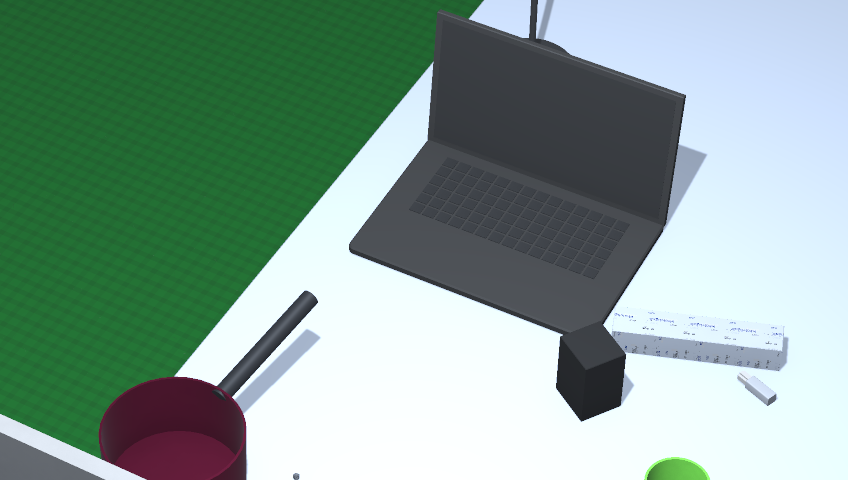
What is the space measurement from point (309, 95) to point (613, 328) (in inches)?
64.88

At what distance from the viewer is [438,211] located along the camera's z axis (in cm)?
347.5

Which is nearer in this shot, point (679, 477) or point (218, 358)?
point (679, 477)

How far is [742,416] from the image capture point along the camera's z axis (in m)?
3.254

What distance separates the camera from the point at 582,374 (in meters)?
3.189

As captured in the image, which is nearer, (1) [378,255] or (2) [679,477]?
(2) [679,477]

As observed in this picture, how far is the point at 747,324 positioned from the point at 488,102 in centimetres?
45.6

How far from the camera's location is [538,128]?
3468 millimetres

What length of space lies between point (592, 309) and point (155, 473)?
1.937 feet

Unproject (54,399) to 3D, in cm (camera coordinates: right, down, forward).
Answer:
(-59.4, 25.6, 432.3)

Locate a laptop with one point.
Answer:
(530, 179)

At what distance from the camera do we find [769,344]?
3287 millimetres

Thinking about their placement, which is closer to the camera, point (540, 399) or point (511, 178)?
point (540, 399)

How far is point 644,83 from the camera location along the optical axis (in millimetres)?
3346

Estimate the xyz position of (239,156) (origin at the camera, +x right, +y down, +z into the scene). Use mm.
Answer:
(-324, -147, 4730)

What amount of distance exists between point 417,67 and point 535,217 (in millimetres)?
1471

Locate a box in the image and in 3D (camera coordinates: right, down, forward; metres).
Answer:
(590, 371), at (0.197, 0.156, 3.182)

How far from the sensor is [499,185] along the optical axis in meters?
3.509

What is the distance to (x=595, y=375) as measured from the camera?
3.192m
